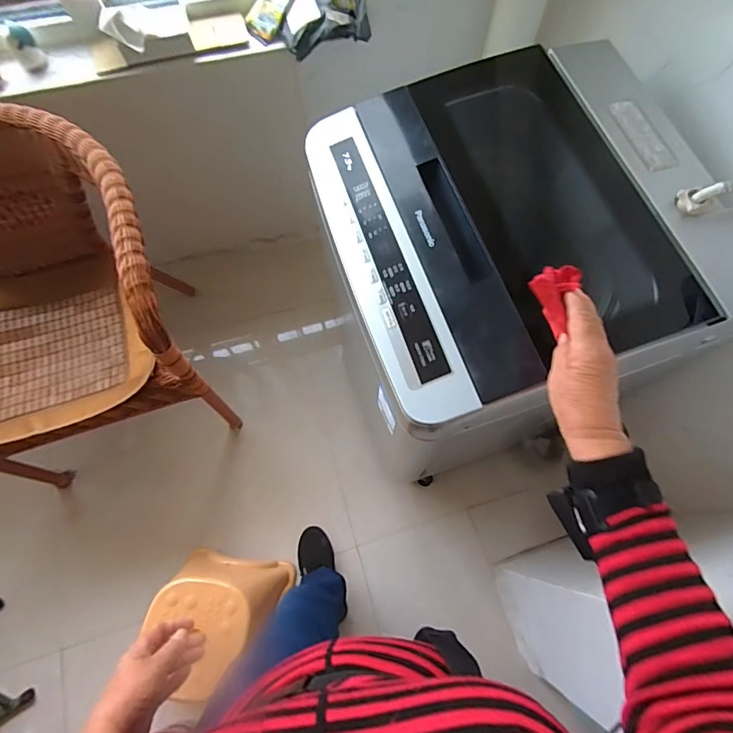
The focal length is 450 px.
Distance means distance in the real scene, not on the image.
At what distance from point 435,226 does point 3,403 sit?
3.444ft

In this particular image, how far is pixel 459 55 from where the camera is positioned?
1.037m

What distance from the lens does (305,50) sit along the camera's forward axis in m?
1.027

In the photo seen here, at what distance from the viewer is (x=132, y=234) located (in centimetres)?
89.3

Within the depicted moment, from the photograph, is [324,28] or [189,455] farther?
[189,455]

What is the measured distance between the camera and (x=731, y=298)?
65.9 cm

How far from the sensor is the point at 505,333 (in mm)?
601

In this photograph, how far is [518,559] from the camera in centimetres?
130.2

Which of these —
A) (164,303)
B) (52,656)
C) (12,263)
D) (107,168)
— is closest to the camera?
(107,168)

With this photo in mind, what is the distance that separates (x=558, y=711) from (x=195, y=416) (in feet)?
4.249

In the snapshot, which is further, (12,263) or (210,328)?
(210,328)

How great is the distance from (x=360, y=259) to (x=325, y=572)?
85.1 cm

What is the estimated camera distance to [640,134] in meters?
0.686

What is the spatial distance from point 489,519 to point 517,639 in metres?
0.307

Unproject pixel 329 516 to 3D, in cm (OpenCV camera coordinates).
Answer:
(-10.4, 44.3, 137.0)

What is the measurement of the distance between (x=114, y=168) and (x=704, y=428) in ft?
4.311

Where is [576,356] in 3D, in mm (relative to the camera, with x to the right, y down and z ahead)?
(204, -10, 427)

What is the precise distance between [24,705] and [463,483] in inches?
49.75

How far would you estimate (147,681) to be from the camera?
50.1 cm

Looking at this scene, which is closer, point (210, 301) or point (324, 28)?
point (324, 28)

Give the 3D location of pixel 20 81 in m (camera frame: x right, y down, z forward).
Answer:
(-0.740, -0.613, 1.000)

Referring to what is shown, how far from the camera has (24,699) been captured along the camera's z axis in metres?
1.231

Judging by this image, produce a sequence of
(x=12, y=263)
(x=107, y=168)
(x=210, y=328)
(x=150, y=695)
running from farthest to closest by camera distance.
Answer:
(x=210, y=328)
(x=12, y=263)
(x=107, y=168)
(x=150, y=695)
